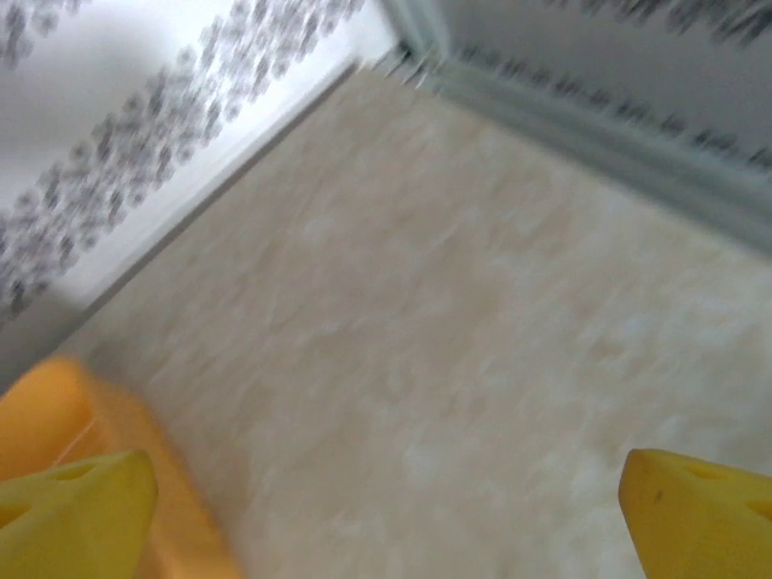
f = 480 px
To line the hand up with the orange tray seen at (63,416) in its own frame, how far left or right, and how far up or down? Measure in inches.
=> left by 8.6 inches; down by 5.5 inches
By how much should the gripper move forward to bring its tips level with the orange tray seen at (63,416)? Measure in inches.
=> 7.2 inches
